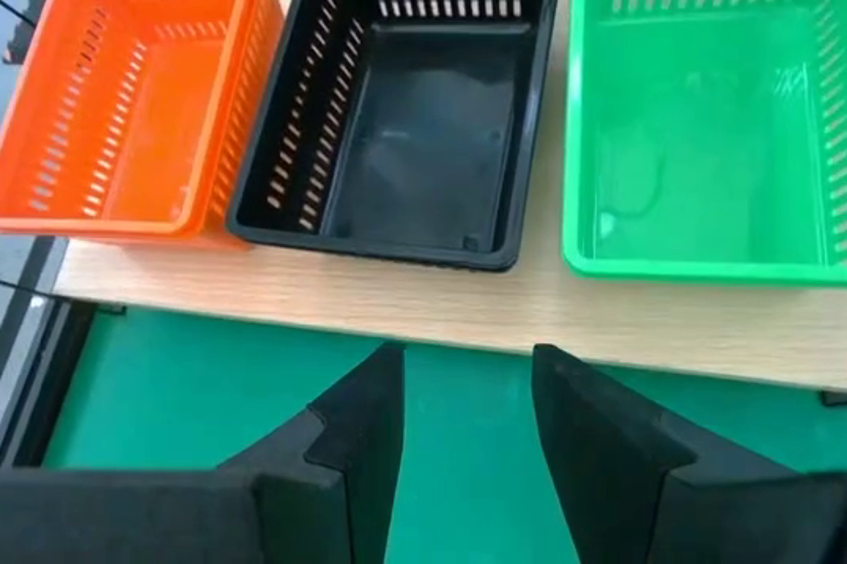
measured fingertip distance to the black basket seen at (384, 172): 6.6 in
in-hand camera vertical offset from the gripper's centerline to the green basket seen at (745, 172): Up by 1.1 in
the orange basket seen at (112, 170) in-plane end effector correction: Left by 7.3 in; up by 0.8 in
